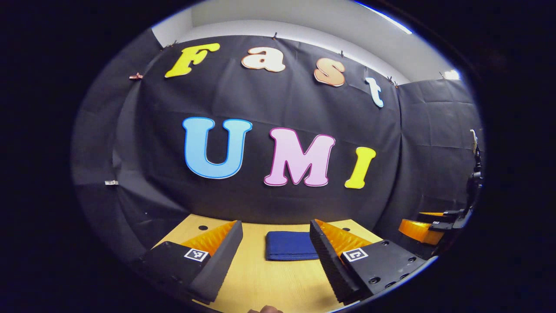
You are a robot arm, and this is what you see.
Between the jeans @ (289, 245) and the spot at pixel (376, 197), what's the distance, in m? About 0.693 metres
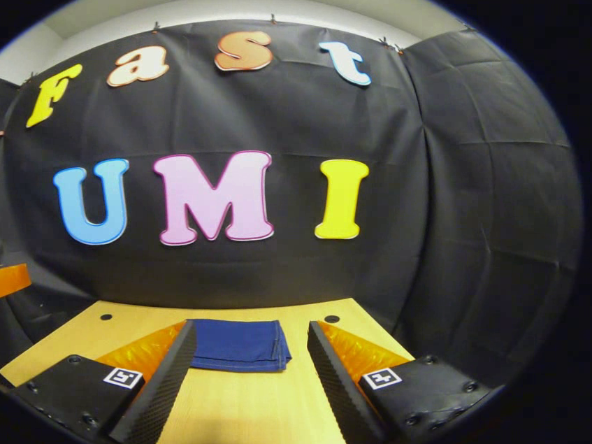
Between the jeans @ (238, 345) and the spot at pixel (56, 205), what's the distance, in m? About 0.846 metres
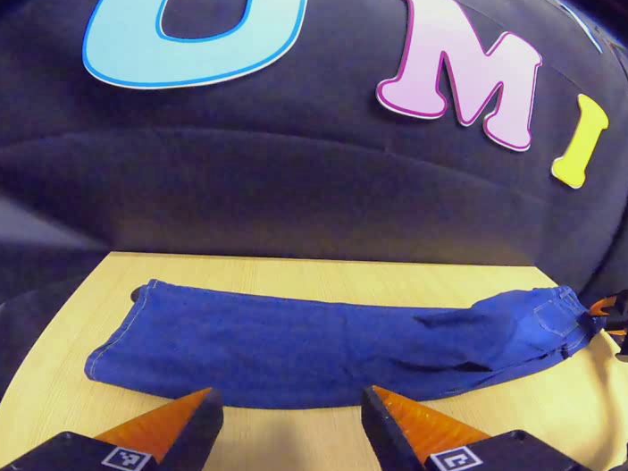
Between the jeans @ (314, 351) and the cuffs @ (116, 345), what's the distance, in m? About 0.269 metres
